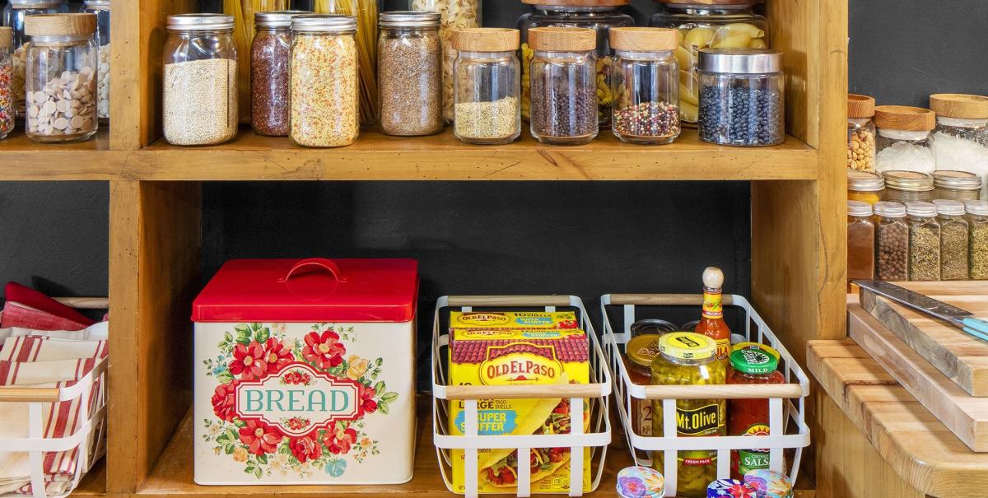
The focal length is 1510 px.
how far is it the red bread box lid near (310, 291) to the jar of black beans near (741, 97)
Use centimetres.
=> Approx. 60 cm.
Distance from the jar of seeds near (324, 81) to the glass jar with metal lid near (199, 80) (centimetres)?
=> Approx. 16 cm.
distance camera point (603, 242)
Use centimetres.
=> Approx. 224 cm.
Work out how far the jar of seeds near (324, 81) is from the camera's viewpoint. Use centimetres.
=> Approx. 187 cm.
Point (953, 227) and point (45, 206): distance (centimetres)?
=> Approx. 129 cm.
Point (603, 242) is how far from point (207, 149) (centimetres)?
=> Approx. 65 cm.
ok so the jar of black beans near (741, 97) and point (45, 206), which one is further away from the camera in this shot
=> Point (45, 206).
